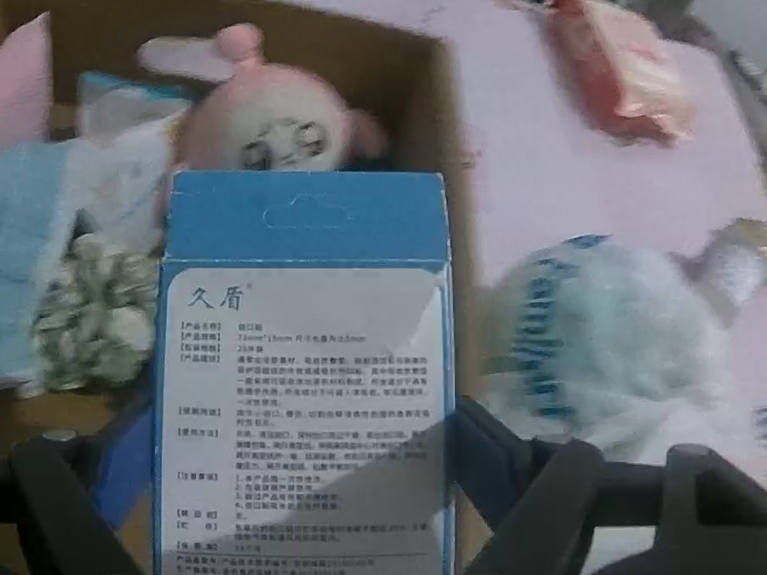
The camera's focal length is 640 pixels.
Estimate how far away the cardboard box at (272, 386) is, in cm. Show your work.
Real size ≈ 5.9 cm
Edges: (156, 387), (454, 386)
Size in the image = √((454 - 156)² + (387 - 386)²) = 298 px
Distance from the camera = focal length · real size / size in the image = 640 · 5.9 / 298 = 12.7 cm
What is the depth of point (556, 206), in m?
0.456
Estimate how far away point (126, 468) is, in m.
0.110
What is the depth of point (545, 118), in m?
0.517
